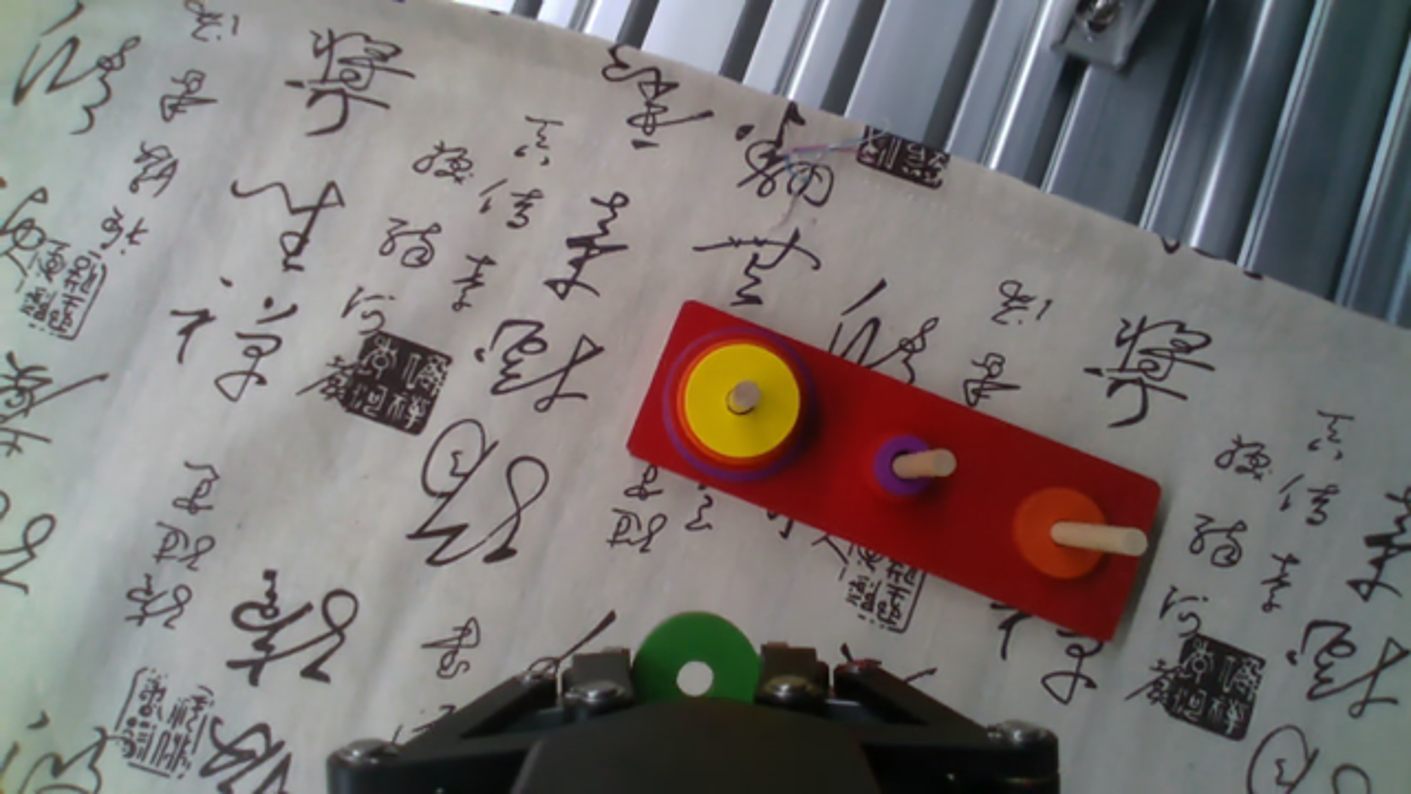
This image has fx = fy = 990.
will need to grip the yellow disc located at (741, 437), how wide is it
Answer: That'd be about 3.6 centimeters.
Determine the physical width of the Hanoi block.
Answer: Somewhere near 5.7 centimeters.
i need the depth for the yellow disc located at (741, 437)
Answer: Somewhere near 31.4 centimeters.
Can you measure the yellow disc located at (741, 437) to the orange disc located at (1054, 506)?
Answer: Estimated: 11.1 centimeters.
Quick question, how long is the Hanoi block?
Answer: Best guess, 17.7 centimeters.
